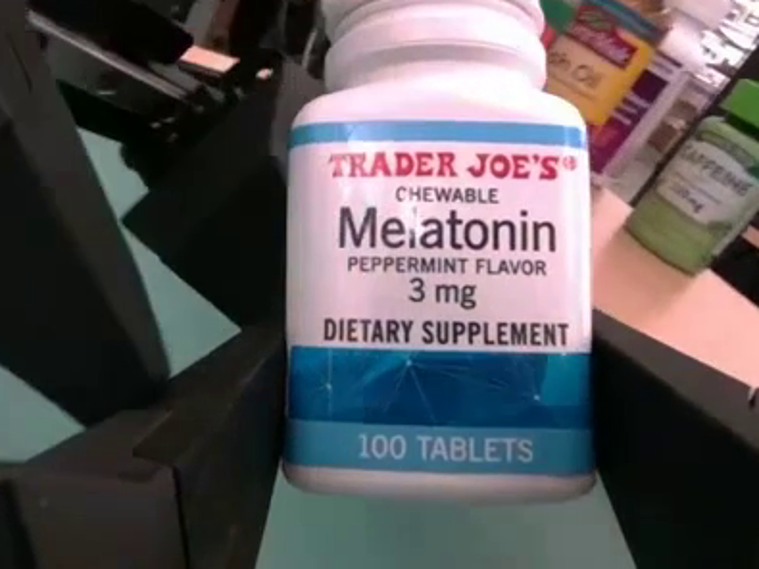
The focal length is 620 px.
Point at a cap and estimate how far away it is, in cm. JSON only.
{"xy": [754, 102], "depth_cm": 30.2}
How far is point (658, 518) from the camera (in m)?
0.077
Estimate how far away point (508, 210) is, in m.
0.091
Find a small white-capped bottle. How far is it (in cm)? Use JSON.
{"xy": [437, 218], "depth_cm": 9.1}
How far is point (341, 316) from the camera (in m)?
0.090
